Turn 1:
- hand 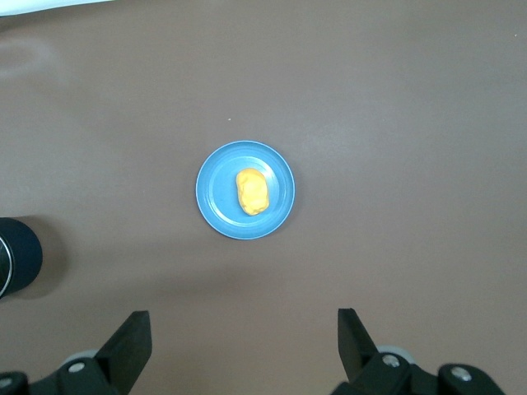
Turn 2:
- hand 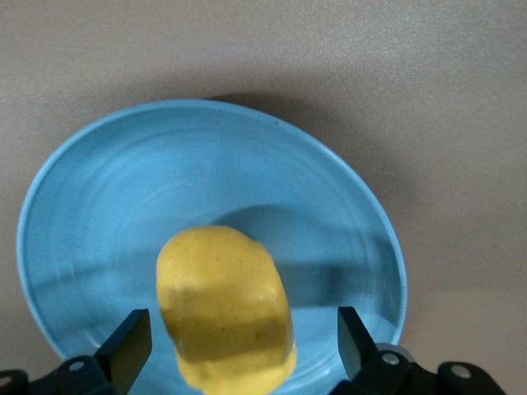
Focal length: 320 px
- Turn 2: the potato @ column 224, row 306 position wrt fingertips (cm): left by 0.7 / up by 1.9 / back by 3.0
